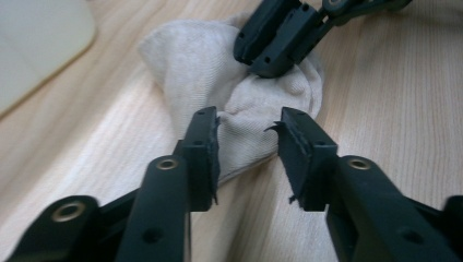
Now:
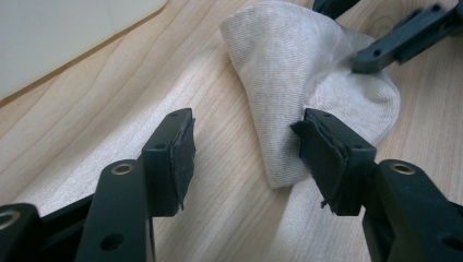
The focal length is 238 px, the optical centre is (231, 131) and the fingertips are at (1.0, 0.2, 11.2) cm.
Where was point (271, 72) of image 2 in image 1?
[178, 86]
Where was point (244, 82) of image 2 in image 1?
[166, 99]
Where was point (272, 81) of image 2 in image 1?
[179, 94]
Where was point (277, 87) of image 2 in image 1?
[184, 99]
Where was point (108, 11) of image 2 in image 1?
[25, 61]
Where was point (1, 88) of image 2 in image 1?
out of view
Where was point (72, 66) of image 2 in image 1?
[5, 118]
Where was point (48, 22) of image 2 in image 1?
out of view
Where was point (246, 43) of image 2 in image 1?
[160, 63]
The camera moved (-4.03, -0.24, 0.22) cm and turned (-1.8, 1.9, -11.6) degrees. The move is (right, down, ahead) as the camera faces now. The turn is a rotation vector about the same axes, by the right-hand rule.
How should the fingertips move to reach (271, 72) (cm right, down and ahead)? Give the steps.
Same point in image 1: (178, 86)
Lens distortion: small
With the camera's turn undone = (178, 86) rotated by (1.8, -1.9, 11.6) degrees = (180, 67)
Parallax in x = 180 - 271 = -91 px
Pixels from centre = 180 - 231 = -51 px
Depth = (focal length · move right - pixels from centre · move ahead) / parallax = (238 · (-4.03) - (-51) · 0.22) / (-91) = (-959.14 - (-11.22)) / (-91) = -947.92 / (-91) = 10.4 cm
Right of the camera = (x - centre x) · depth / focal length = (271 - 231) · 10.4 / 238 = 1.7 cm
Down from the camera = (y - centre y) · depth / focal length = (72 - 131) · 10.4 / 238 = -2.6 cm
From the fingertips = (right, down, depth) - fingertips = (1.7, -2.6, 10.4) - (1.0, 0.2, 11.2) = (0.7, -2.8, -0.8) cm
Between the fingers? no
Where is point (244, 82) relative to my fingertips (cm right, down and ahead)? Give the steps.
Same point in image 1: (166, 99)
Lens distortion: small
With the camera's turn undone = (166, 99) rotated by (1.8, -1.9, 11.6) degrees = (166, 78)
Parallax in x = 166 - 244 = -78 px
Pixels from centre = 166 - 231 = -65 px
Depth = (focal length · move right - pixels from centre · move ahead) / parallax = (238 · (-4.03) - (-65) · 0.22) / (-78) = (-959.14 - (-14.3)) / (-78) = -944.84 / (-78) = 12.1 cm
Right of the camera = (x - centre x) · depth / focal length = (244 - 231) · 12.1 / 238 = 0.7 cm
Down from the camera = (y - centre y) · depth / focal length = (82 - 131) · 12.1 / 238 = -2.5 cm
From the fingertips = (right, down, depth) - fingertips = (0.7, -2.5, 12.1) - (1.0, 0.2, 11.2) = (-0.3, -2.7, 0.9) cm
Between the fingers? no
